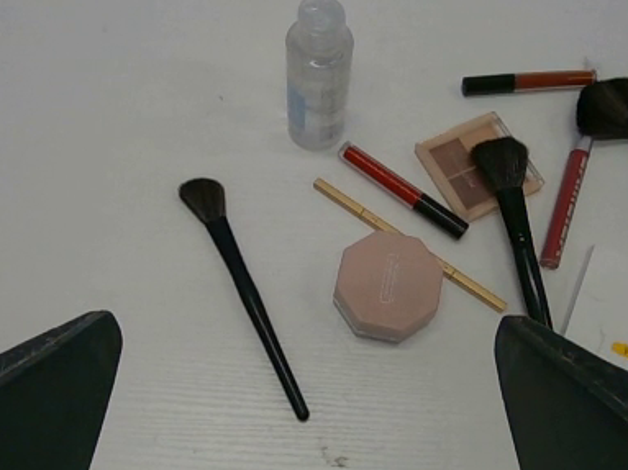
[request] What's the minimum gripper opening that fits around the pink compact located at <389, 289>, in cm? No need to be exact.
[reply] 6 cm
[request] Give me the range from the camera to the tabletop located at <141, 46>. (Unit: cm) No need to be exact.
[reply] 48 cm
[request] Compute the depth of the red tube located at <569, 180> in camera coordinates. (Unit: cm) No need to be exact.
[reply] 44 cm
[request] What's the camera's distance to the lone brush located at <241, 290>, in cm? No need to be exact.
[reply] 40 cm
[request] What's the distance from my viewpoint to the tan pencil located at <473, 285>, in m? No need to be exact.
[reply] 0.41 m
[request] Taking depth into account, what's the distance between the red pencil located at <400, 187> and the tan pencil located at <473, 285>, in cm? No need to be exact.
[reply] 8 cm
